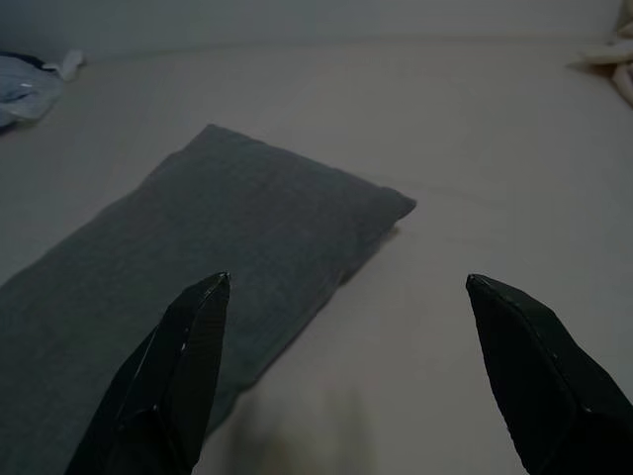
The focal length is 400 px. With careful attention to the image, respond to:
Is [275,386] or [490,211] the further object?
[490,211]

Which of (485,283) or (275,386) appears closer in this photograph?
(485,283)

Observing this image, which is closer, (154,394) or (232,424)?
(154,394)

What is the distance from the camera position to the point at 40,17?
0.853 metres

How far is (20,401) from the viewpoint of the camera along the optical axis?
25.2 centimetres

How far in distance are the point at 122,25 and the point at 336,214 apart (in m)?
0.779

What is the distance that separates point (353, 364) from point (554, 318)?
290mm

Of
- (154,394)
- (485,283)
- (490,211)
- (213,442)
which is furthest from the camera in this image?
(490,211)

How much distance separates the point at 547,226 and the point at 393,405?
0.275 meters

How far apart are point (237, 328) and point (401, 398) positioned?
0.508ft

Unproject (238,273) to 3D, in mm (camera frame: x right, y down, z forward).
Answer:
(-55, 30, 300)

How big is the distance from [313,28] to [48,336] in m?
0.756

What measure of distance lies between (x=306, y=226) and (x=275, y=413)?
0.157 m

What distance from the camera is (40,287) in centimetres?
32.4

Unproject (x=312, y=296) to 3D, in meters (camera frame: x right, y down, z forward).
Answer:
(-0.001, 0.049, 0.318)

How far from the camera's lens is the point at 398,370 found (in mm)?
350

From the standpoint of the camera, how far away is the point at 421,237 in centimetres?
44.7

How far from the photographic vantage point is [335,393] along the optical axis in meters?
0.340

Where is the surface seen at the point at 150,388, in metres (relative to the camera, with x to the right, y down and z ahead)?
(-0.027, 0.026, 0.068)

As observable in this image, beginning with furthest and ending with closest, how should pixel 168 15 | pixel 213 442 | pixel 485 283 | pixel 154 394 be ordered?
pixel 168 15, pixel 213 442, pixel 485 283, pixel 154 394

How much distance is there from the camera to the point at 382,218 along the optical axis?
0.360 metres

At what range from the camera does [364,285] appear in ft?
1.338

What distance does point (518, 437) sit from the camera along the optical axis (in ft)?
0.269
